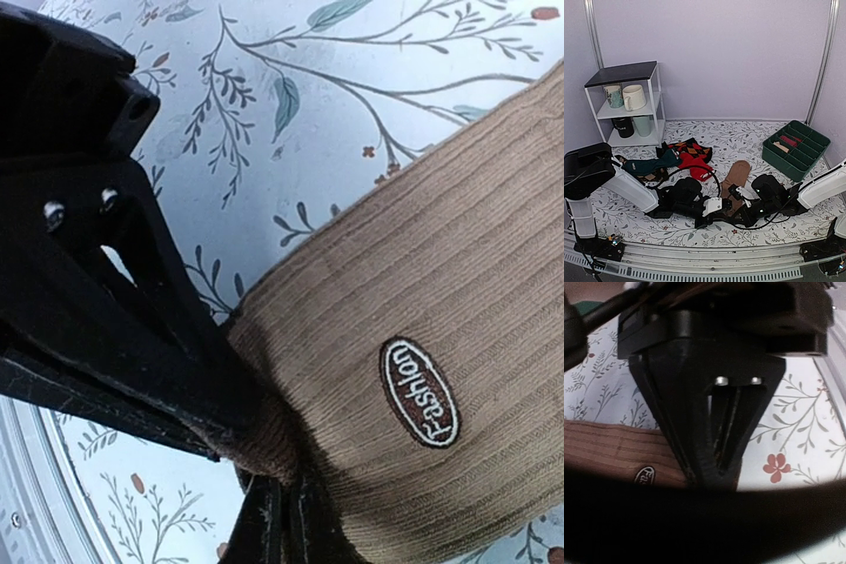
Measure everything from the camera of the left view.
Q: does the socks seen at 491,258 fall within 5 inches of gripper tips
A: Yes.
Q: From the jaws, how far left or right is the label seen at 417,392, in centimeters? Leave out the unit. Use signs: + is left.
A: -2.9
